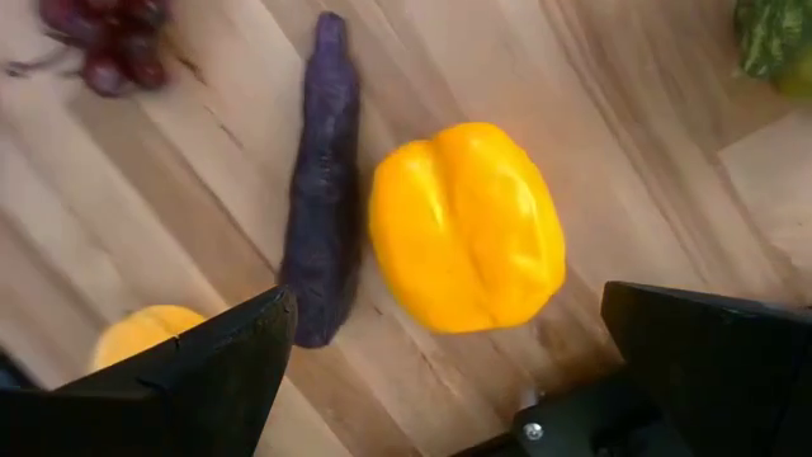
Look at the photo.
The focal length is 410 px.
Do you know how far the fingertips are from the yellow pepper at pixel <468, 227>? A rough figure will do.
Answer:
I estimate 4 cm.
